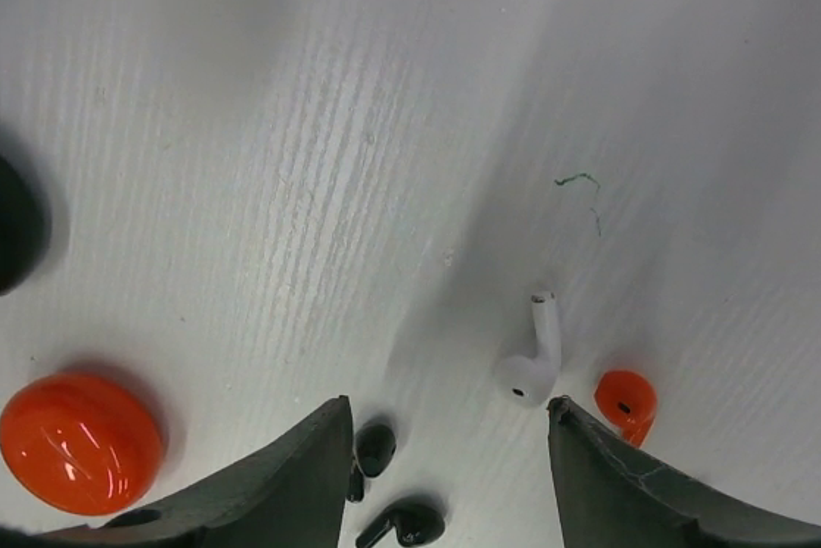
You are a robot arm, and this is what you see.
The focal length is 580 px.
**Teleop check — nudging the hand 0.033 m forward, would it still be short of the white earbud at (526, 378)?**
no

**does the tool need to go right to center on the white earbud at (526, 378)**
yes

